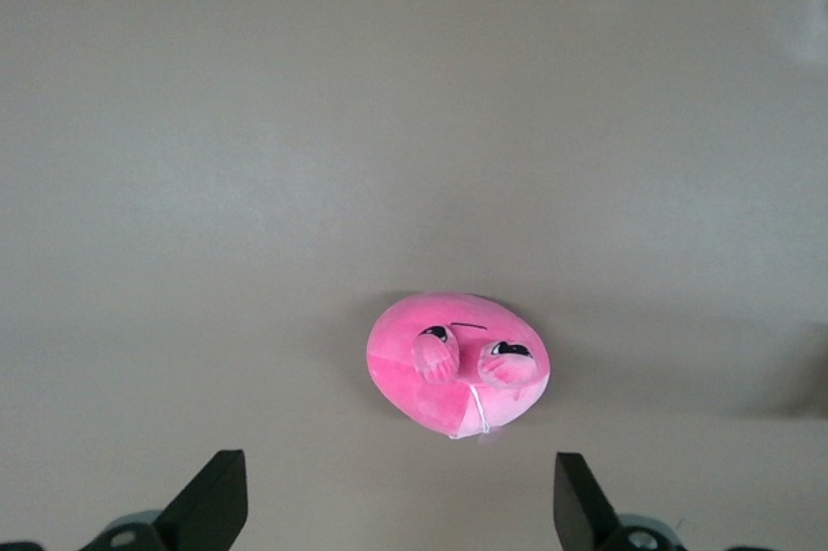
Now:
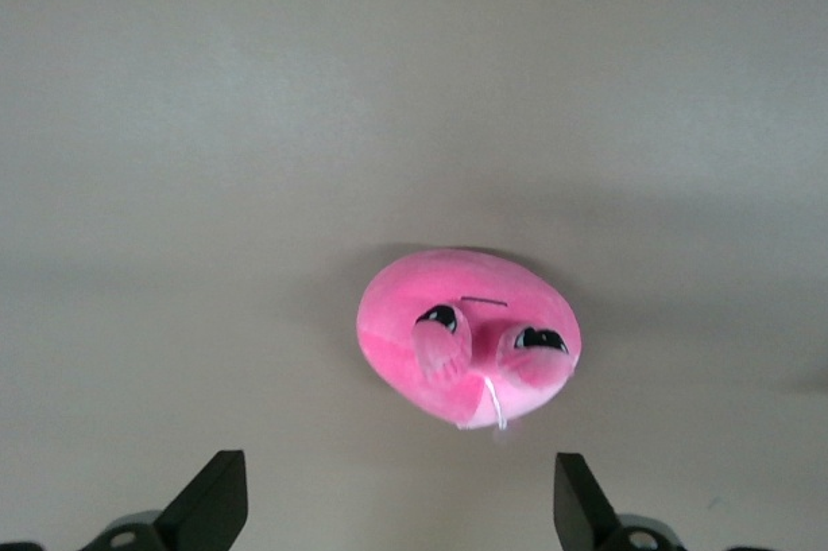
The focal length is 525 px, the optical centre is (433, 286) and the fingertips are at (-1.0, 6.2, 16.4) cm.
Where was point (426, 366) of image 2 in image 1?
[423, 367]
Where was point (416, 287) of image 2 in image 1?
[414, 316]
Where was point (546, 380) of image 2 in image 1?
[520, 382]
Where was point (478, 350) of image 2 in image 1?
[464, 362]
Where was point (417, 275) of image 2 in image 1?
[415, 308]
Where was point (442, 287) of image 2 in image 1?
[436, 315]
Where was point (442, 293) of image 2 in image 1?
[436, 319]
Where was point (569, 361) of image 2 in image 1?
[539, 374]
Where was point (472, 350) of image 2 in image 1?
[459, 361]
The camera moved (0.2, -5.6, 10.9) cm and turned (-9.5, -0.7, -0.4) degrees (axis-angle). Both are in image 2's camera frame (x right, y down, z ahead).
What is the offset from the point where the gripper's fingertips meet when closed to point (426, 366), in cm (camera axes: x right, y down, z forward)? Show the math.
Match in image 1: (423, 367)
Lens distortion: small
Without the rotation = (423, 367) rotated by (9.5, 0.7, 0.4) degrees = (429, 279)
Parallax in y = 279 - 366 = -87 px
Pixels from centre = 279 - 286 = -7 px
Depth = (focal length · move down - pixels from centre · move ahead) / parallax = (525 · (-5.6) - (-7) · 10.9) / (-87) = (-2940 - (-76.3)) / (-87) = -2863.7 / (-87) = 32.9 cm
Right of the camera = (x - centre x) · depth / focal length = (426 - 433) · 32.9 / 525 = -0.4 cm
Down from the camera = (y - centre y) · depth / focal length = (366 - 286) · 32.9 / 525 = 5.0 cm
From the fingertips = (right, down, depth) - fingertips = (-0.4, 5.0, 32.9) - (-1.0, 6.2, 16.4) = (0.6, -1.2, 16.5) cm
Between the fingers? no
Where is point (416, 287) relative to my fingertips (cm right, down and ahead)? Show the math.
Match in image 1: (414, 316)
Lens distortion: small
Without the rotation = (414, 316) rotated by (9.5, 0.7, 0.4) degrees = (420, 229)
Parallax in y = 229 - 287 = -58 px
Pixels from centre = 229 - 286 = -57 px
Depth = (focal length · move down - pixels from centre · move ahead) / parallax = (525 · (-5.6) - (-57) · 10.9) / (-58) = (-2940 - (-621.3)) / (-58) = -2318.7 / (-58) = 40.0 cm
Right of the camera = (x - centre x) · depth / focal length = (416 - 433) · 40.0 / 525 = -1.3 cm
Down from the camera = (y - centre y) · depth / focal length = (287 - 286) · 40.0 / 525 = 0.1 cm
From the fingertips = (right, down, depth) - fingertips = (-1.3, 0.1, 40.0) - (-1.0, 6.2, 16.4) = (-0.3, -6.1, 23.6) cm
Between the fingers? no
